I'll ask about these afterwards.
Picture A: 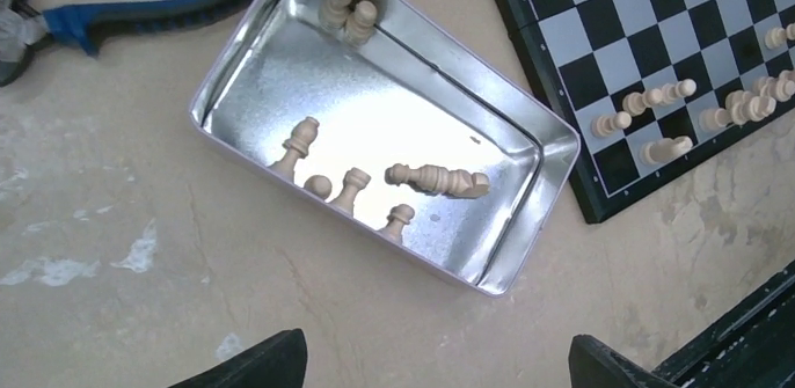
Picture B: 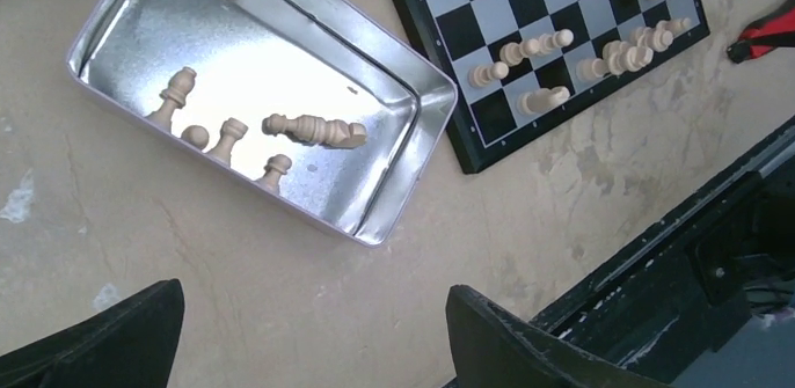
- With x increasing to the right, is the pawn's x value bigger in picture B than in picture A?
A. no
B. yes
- A
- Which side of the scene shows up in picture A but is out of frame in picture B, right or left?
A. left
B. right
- A
